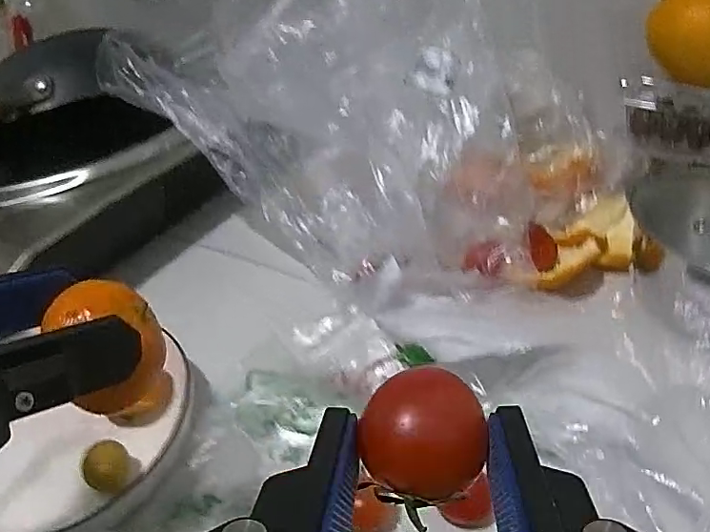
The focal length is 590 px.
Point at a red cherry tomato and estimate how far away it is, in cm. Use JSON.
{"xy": [420, 435], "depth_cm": 11.3}
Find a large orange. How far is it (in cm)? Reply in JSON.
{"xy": [696, 30], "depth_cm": 41.5}
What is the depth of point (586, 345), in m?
0.247
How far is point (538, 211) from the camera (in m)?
0.412
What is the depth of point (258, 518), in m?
0.083
